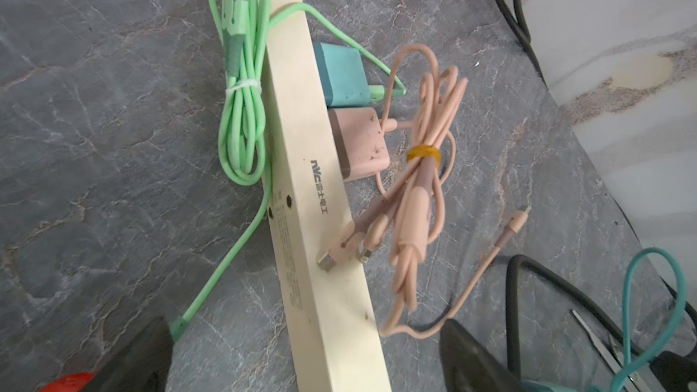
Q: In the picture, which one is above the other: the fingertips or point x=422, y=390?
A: the fingertips
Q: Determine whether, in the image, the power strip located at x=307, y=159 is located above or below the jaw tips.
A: above
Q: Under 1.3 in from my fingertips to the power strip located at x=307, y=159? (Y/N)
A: N
